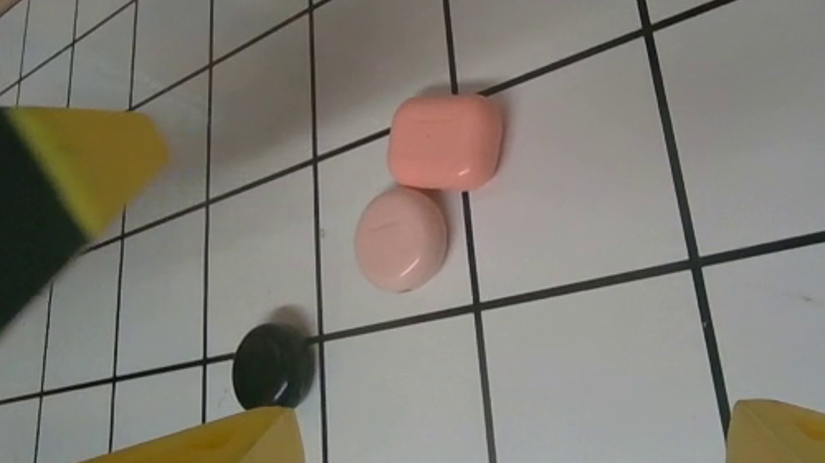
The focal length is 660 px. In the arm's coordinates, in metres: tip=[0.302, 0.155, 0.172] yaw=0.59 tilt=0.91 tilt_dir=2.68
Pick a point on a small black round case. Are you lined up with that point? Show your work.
Small black round case: pixel (273, 367)
Going straight down, the gripper lands at: (766, 405)
Gap right in the picture ~ -0.234 m
Gap up in the picture ~ 0.019 m
Picture right, in the arm's axes = (cos(yaw), sin(yaw)) = (cos(0.59), sin(0.59)) = (0.831, 0.556)
Picture up, in the arm's axes = (-sin(yaw), cos(yaw)) = (-0.556, 0.831)
Move = gap right * picture right + gap up * picture up = -0.234 * (0.831, 0.556) + 0.019 * (-0.556, 0.831) = (-0.205, -0.114) m
Target = tip + move = (0.302, 0.155) + (-0.205, -0.114) = (0.097, 0.041) m
Length of the move = sqrt((-0.205)**2 + (-0.114)**2) = 0.235 m
Lined up (within 0.02 m)? 0.235 >= 0.02, so no
